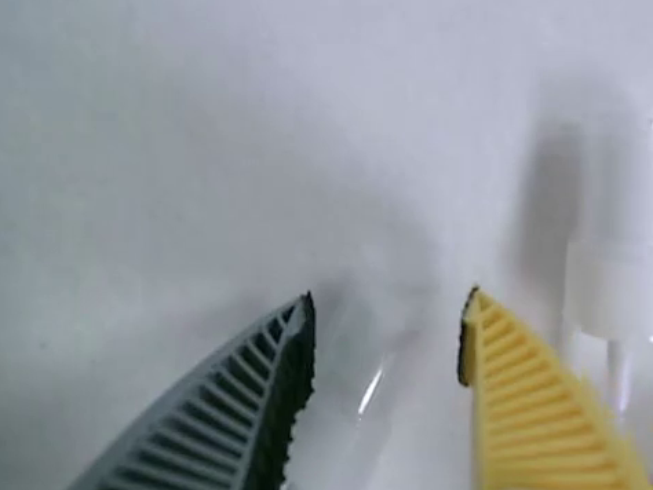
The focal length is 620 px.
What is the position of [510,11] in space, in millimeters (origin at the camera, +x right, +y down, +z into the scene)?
(37, -48, 123)

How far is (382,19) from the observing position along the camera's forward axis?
4.90 inches

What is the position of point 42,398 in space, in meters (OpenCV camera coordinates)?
(-0.062, 0.033, 0.141)

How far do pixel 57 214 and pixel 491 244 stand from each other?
0.091m

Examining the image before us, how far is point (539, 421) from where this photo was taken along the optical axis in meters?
0.095

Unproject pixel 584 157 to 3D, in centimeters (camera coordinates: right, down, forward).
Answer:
(5.4, -1.8, 12.8)

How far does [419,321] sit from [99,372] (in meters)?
0.070

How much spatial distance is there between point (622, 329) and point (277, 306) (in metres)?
0.075

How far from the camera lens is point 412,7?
124mm

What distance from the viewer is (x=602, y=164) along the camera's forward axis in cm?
12.8

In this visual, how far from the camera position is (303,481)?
0.471 feet

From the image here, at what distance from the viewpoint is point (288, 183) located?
0.428 ft

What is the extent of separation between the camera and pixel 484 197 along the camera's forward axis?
13.0 centimetres

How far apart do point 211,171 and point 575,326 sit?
0.086 m

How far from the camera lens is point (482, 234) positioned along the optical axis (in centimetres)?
13.1

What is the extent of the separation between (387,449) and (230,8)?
0.101 metres

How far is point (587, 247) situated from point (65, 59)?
11.5 centimetres

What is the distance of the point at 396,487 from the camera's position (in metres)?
0.142
